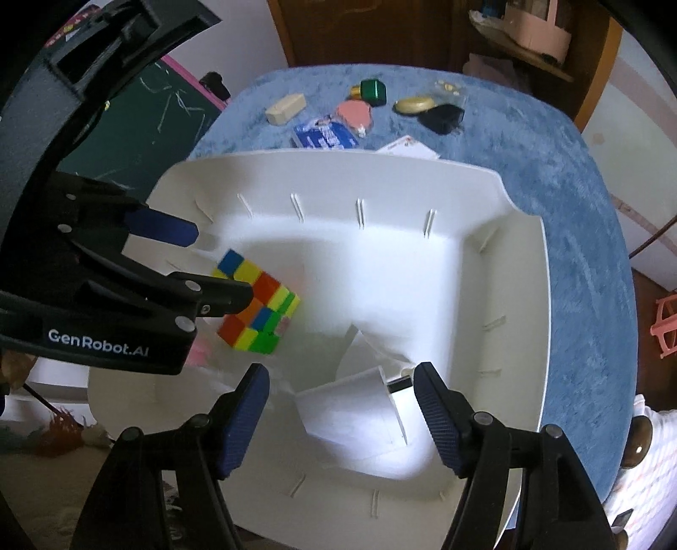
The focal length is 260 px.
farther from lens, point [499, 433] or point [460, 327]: point [460, 327]
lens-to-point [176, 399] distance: 21 cm
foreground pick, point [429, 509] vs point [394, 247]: point [429, 509]
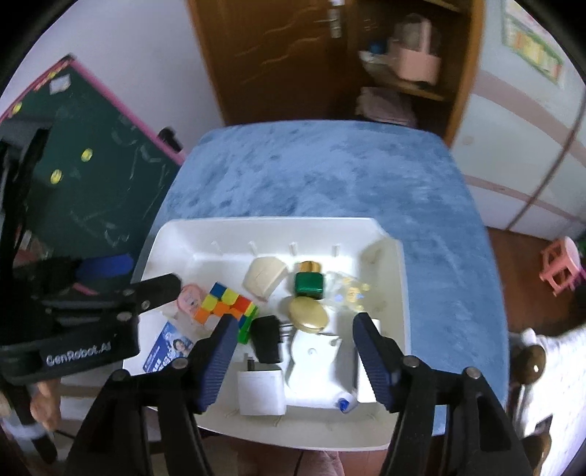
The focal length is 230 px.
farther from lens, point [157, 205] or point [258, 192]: point [157, 205]
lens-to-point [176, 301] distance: 31 cm
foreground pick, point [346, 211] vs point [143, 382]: point [143, 382]
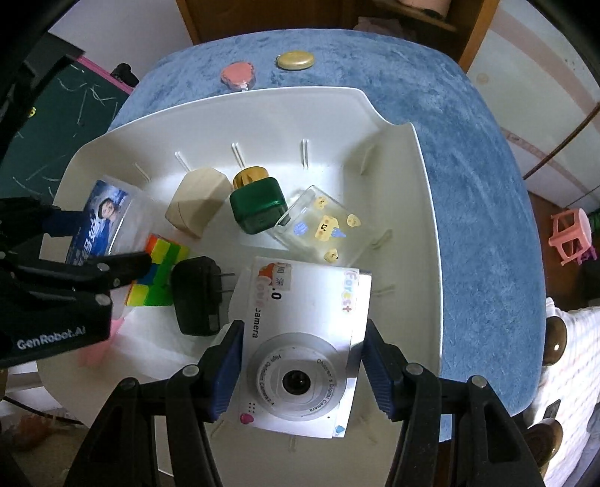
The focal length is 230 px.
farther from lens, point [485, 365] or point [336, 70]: point [336, 70]
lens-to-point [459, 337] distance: 16 cm
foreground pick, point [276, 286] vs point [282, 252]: point [276, 286]
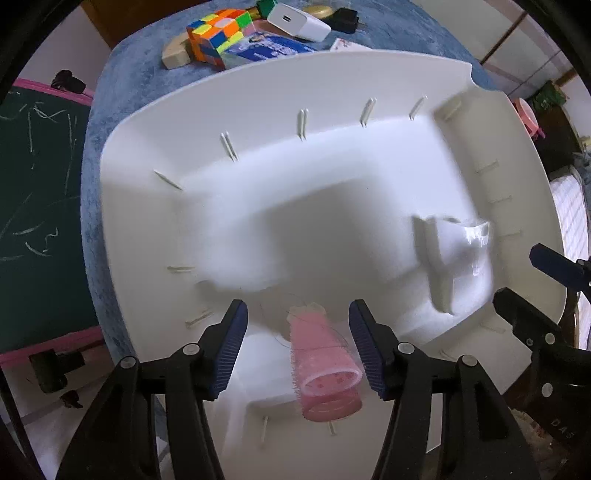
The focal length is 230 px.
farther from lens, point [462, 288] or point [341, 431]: point [462, 288]
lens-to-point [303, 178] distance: 17 cm
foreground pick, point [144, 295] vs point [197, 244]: point [144, 295]
